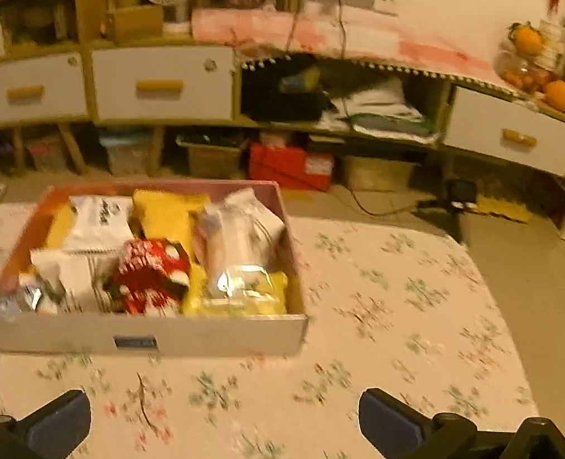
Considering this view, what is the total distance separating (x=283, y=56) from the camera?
95.1 centimetres

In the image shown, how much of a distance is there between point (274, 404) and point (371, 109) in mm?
917

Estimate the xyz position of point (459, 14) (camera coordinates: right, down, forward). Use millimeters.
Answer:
(580, -702, 1114)

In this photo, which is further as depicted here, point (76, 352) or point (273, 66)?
point (273, 66)

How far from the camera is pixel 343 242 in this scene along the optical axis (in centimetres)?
44.5

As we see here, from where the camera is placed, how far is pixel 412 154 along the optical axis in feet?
3.799

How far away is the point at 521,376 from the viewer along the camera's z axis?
318mm

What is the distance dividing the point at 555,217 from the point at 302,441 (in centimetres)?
139.2

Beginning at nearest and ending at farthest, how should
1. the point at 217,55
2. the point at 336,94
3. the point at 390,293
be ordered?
the point at 390,293 < the point at 217,55 < the point at 336,94

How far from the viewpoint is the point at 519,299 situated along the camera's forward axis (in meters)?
0.921

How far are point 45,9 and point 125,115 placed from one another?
0.445 metres

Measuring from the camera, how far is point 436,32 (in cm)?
115.7

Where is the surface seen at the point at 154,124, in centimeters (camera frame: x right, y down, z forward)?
(-34.1, -29.7, 108.4)

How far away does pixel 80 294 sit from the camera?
0.276 meters

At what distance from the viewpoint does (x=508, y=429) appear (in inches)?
10.71

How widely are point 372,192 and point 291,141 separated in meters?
0.279

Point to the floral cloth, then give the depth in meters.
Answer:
(395, 363), 0.318 meters

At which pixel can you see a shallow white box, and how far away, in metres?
(206,338), 0.285 metres

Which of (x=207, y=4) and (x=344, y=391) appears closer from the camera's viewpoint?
(x=344, y=391)
